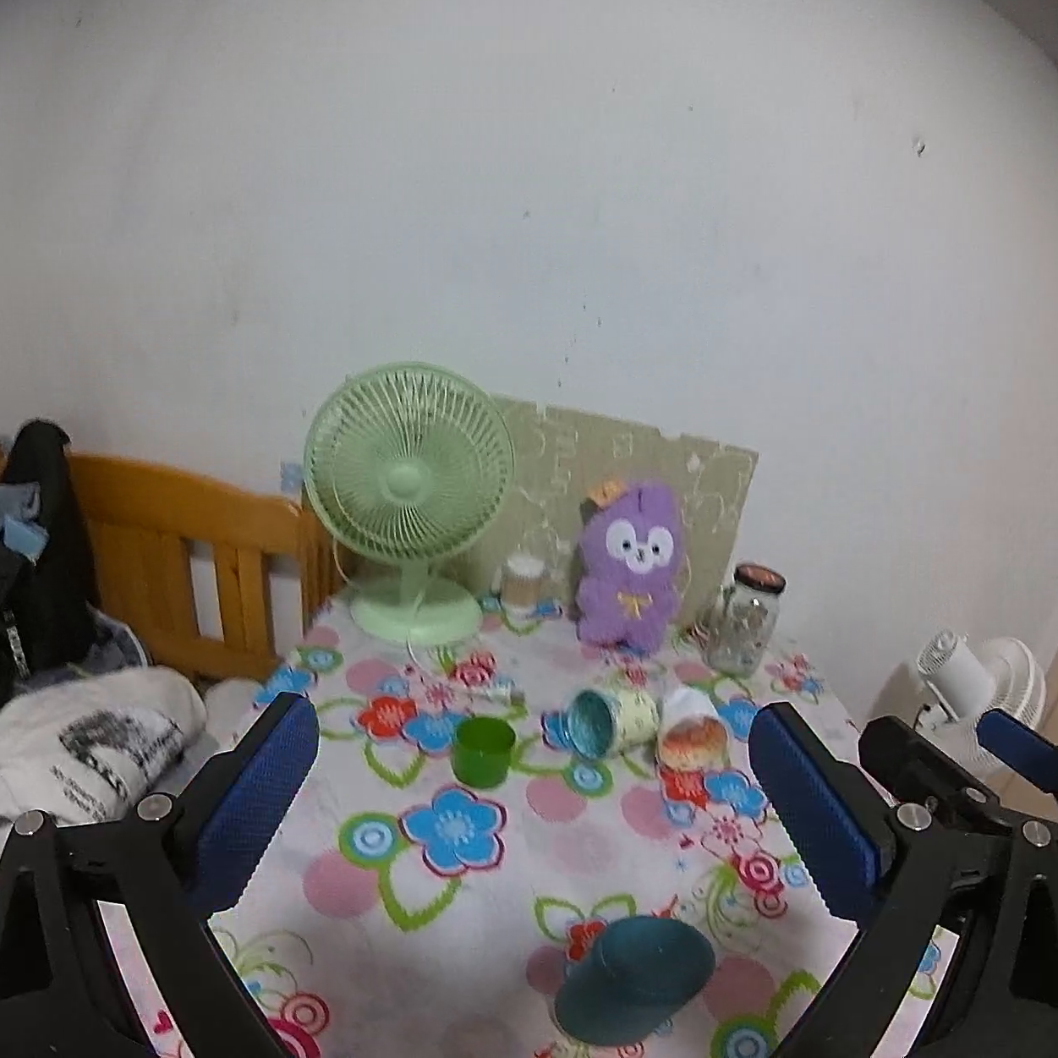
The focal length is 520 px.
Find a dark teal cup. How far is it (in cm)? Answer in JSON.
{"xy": [644, 967], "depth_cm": 18.1}
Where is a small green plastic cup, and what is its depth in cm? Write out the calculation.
Location: (480, 758)
Edges: (452, 746), (510, 758)
Apparent size = sqrt((510 - 452)^2 + (758 - 746)^2) = 59 px
Real size ≈ 4.8 cm
Distance from the camera = focal length * real size / apparent size = 520 * 4.8 / 59 = 42.3 cm
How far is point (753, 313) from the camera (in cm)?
63.0
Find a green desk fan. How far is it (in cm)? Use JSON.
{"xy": [409, 464], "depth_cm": 48.8}
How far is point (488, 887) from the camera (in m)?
0.320
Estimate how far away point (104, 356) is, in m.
0.627
